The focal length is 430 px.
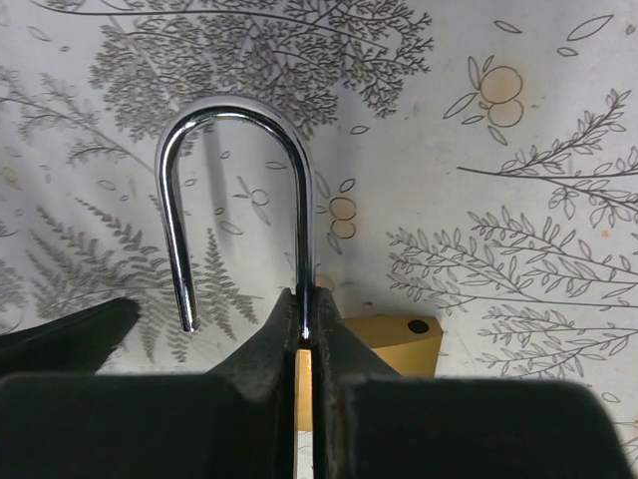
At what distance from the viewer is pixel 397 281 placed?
158 mm

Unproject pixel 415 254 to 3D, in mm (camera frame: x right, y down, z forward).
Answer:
(33, 5, 150)

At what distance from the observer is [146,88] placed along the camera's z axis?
0.497ft

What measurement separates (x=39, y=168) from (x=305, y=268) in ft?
0.459

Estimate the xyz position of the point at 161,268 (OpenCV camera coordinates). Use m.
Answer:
(-0.072, 0.014, 0.197)

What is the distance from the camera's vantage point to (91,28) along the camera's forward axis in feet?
0.480

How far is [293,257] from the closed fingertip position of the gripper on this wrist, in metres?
0.024

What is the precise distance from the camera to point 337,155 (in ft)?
0.462

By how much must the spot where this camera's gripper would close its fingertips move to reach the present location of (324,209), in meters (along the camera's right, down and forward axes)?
(0.006, -0.031, 0.004)

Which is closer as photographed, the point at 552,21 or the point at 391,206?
the point at 552,21

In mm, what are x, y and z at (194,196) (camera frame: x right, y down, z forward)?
(-49, -17, 169)

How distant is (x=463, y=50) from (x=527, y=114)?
2.4cm

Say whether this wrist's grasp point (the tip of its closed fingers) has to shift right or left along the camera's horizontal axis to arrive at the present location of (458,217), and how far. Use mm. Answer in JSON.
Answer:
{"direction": "right", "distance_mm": 48}

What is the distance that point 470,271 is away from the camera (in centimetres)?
14.7

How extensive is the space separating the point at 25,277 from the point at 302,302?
0.196 metres

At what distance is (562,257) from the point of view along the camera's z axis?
5.27 inches

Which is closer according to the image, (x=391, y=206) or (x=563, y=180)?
(x=563, y=180)

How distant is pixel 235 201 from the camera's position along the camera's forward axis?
163 millimetres

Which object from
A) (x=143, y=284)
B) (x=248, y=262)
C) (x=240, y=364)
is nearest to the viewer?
(x=240, y=364)

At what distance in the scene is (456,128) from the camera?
0.410 feet

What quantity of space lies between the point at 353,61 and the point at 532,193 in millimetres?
65

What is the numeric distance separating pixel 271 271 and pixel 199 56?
0.084 meters

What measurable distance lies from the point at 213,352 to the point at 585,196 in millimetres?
173

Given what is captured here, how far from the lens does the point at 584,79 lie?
0.109 metres

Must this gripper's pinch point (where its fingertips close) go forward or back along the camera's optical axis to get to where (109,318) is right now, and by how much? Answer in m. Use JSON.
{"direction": "forward", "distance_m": 0.050}

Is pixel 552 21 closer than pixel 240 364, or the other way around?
pixel 240 364

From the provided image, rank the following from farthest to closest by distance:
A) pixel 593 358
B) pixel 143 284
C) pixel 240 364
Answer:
pixel 143 284
pixel 593 358
pixel 240 364
